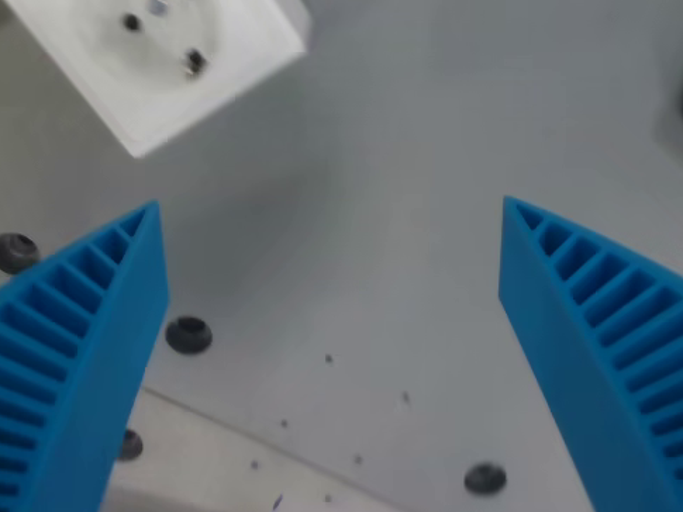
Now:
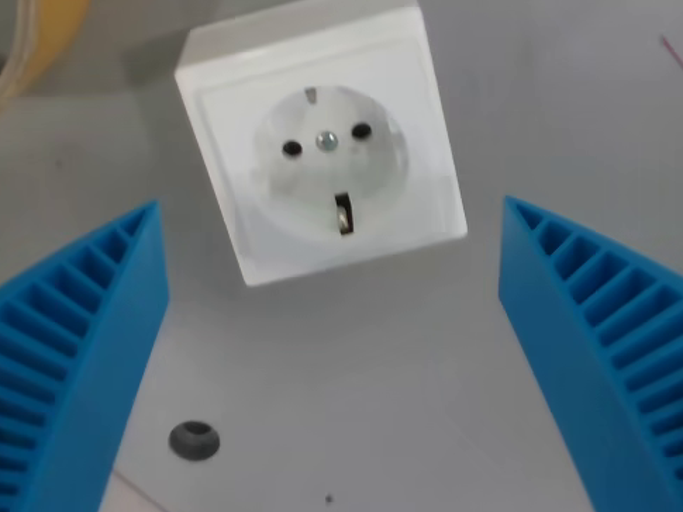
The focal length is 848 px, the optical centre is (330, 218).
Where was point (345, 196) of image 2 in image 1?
[194, 52]
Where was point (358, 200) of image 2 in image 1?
[207, 52]
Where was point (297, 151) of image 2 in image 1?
[137, 23]
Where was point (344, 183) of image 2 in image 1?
[189, 41]
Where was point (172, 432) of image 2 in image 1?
[168, 330]
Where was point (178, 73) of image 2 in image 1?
out of view
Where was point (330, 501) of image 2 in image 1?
[329, 359]
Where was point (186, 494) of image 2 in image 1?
[200, 387]
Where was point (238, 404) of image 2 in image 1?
[212, 290]
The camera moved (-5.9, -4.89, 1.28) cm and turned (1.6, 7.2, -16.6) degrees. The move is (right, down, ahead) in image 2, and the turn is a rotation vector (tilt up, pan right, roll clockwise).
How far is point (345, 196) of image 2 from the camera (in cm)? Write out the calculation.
In image 1: (194, 52)
Lens distortion: small
Corrected for the turn = (194, 52) rotated by (-1.6, -7.2, 16.6) degrees = (136, 24)
Parallax in x = 136 - 345 = -209 px
Pixels from centre = 136 - 330 = -194 px
Depth = (focal length * move right - pixels from centre * move ahead) / parallax = (848 * (-5.9) - (-194) * 1.28) / (-209) = (-5003.2 - (-248.32)) / (-209) = -4754.88 / (-209) = 22.8 cm
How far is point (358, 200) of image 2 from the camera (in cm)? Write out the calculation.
In image 1: (207, 52)
Lens distortion: small
Corrected for the turn = (207, 52) rotated by (-1.6, -7.2, 16.6) degrees = (149, 29)
Parallax in x = 149 - 358 = -209 px
Pixels from centre = 149 - 330 = -181 px
Depth = (focal length * move right - pixels from centre * move ahead) / parallax = (848 * (-5.9) - (-181) * 1.28) / (-209) = (-5003.2 - (-231.68)) / (-209) = -4771.52 / (-209) = 22.8 cm
